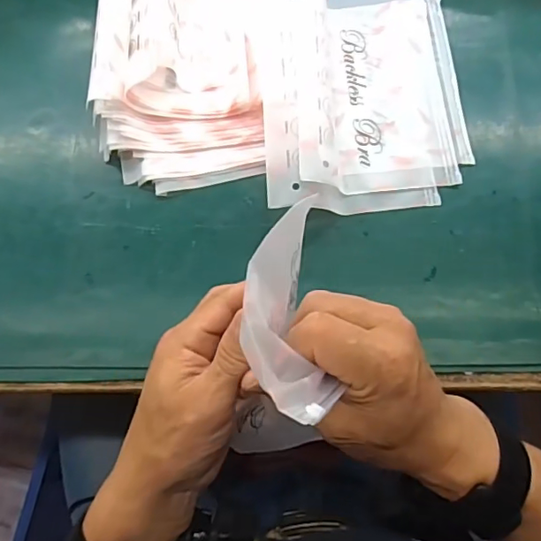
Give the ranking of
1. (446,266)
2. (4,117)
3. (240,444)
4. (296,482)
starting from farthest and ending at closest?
(296,482)
(4,117)
(446,266)
(240,444)

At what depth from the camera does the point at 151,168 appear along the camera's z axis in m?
0.43

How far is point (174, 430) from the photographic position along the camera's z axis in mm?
288

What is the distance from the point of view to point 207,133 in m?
0.44

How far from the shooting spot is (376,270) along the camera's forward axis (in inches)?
16.19

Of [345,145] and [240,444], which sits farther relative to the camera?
[345,145]

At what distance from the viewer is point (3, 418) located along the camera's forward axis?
109.0 centimetres

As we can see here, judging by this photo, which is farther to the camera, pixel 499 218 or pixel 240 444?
pixel 499 218

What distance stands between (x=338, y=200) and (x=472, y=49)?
0.656ft

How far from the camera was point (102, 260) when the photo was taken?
1.387 ft

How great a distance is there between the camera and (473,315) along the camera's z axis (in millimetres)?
399

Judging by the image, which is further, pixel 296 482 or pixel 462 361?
pixel 296 482

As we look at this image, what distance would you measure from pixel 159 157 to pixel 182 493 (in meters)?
0.26

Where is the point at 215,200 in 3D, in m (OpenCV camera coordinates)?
(-0.046, -0.059, 0.432)

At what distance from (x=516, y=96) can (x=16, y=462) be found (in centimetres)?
112.9

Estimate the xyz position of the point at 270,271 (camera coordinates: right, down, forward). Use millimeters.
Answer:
(0, 0, 275)

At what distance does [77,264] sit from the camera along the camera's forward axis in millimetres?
423

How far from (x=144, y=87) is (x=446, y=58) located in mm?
270

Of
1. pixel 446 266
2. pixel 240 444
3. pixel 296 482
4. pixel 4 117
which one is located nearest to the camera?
pixel 240 444

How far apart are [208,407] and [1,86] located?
0.37 metres

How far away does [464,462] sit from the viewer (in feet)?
0.96

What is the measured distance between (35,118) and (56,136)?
0.03 metres

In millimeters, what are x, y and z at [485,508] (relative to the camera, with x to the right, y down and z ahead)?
(122, 134, 299)
